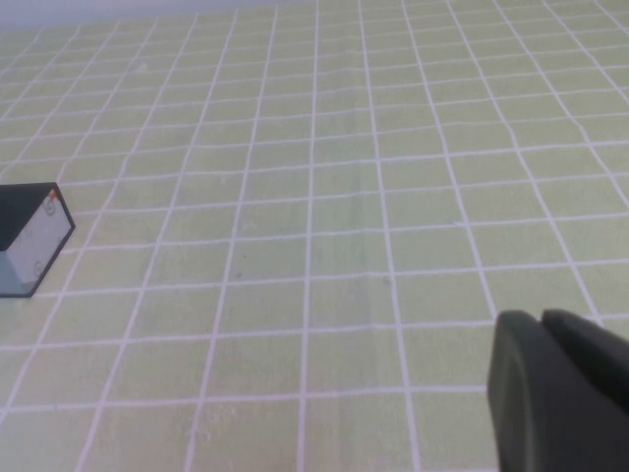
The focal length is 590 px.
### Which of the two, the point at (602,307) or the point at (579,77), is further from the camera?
the point at (579,77)

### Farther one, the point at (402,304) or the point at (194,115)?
the point at (194,115)

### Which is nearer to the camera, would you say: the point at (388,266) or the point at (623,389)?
the point at (623,389)

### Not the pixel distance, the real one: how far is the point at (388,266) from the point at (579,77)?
27.5 centimeters

